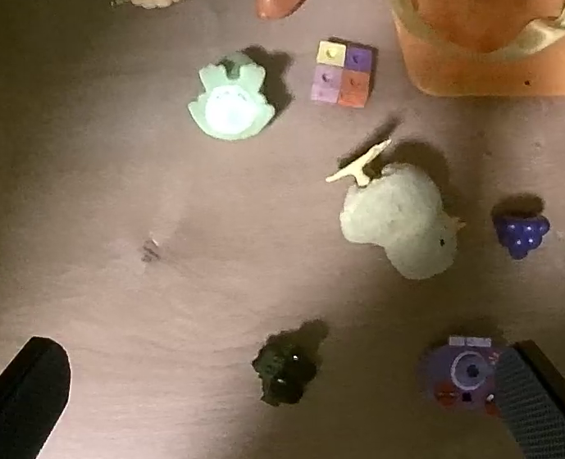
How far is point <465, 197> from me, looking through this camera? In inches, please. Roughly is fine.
13
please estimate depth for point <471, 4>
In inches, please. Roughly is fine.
10
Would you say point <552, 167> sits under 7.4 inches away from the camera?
Nope.
